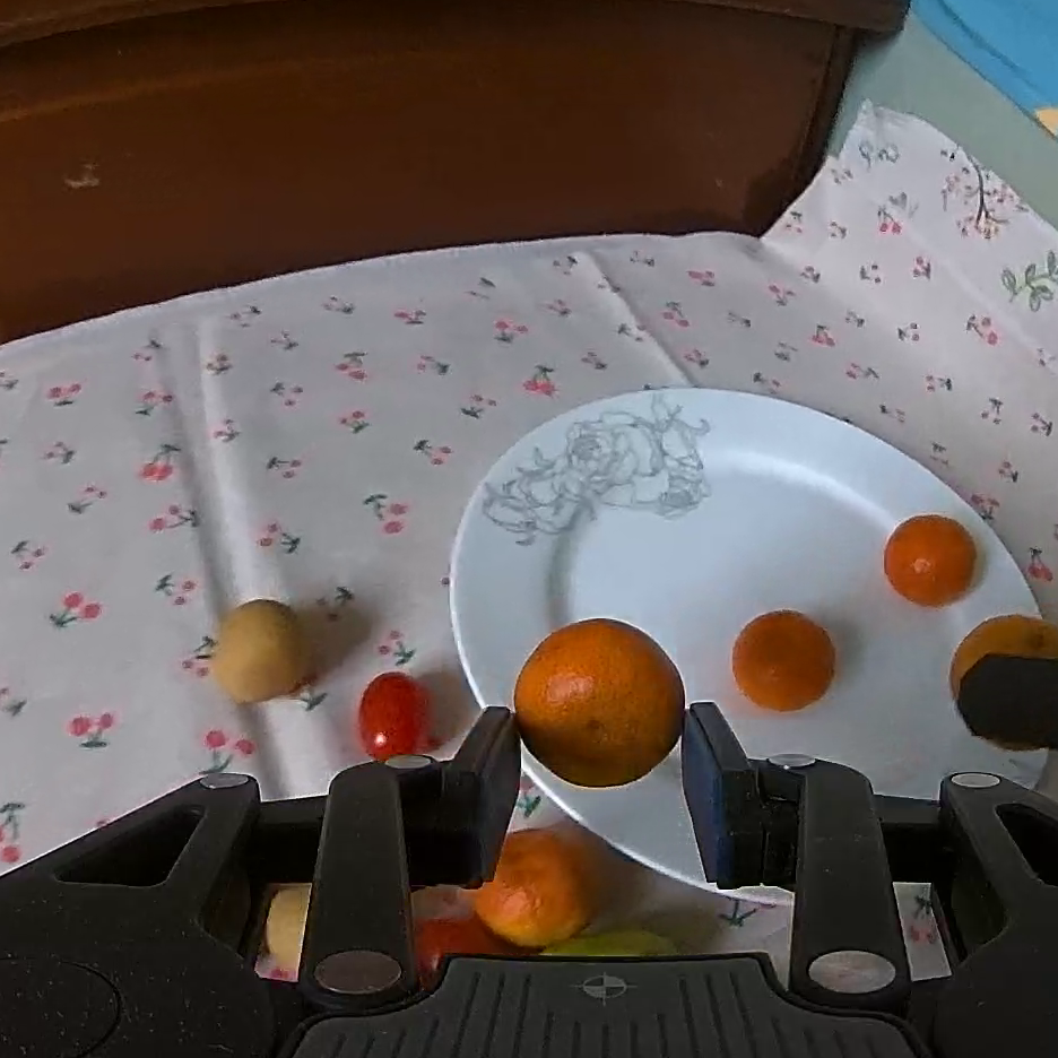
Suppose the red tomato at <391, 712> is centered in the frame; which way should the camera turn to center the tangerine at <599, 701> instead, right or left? right
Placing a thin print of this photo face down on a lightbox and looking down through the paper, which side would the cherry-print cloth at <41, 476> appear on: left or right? right
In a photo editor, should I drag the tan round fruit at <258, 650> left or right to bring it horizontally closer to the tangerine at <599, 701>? right
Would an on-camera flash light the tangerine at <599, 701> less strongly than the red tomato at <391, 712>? no
